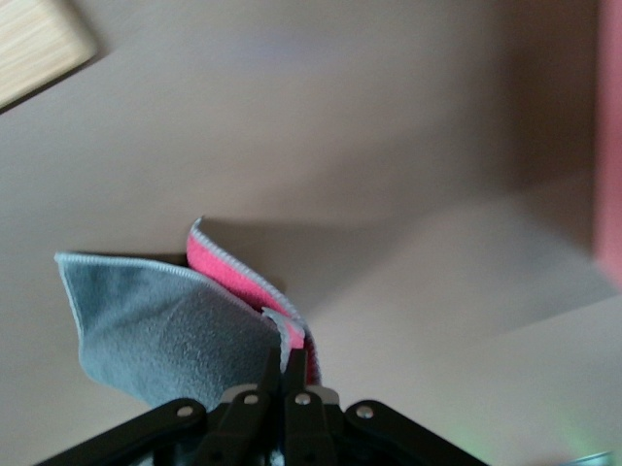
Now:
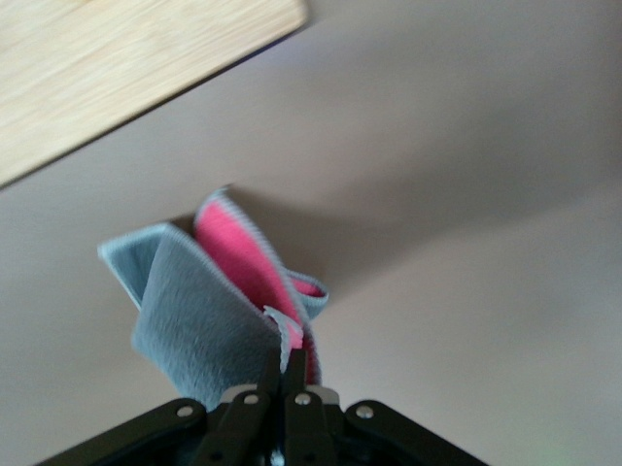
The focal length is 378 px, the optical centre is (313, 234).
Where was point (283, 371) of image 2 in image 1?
on the gripper
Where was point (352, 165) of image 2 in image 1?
[186, 195]
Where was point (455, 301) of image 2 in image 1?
[320, 316]
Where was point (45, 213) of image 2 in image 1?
out of view
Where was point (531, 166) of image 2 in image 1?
[375, 190]
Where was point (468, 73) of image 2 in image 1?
[292, 101]
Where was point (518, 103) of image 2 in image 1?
[351, 130]
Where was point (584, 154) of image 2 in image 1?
[428, 178]
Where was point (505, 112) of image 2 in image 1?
[339, 138]
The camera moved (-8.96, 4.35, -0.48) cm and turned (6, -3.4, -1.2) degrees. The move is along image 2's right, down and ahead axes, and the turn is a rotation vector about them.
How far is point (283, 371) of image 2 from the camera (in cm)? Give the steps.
Same point in image 1: it moves with the camera, so can't triangulate
Depth ≈ 13.8 cm
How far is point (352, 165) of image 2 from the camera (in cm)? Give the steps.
Same point in image 1: (186, 195)
Lens distortion: small
Without the rotation = (186, 195) rotated by (-6, 3.4, 1.2) degrees = (212, 233)
Parallax in x = 212 − 352 = -140 px
Pixels from centre = 212 − 313 = -101 px
Depth = (focal length × move right − pixels from centre × move ahead) ÷ parallax = (378 × (-8.96) − (-101) × (-0.48)) ÷ (-140) = (-3386.88 − 48.48) ÷ (-140) = -3435.36 ÷ (-140) = 24.5 cm
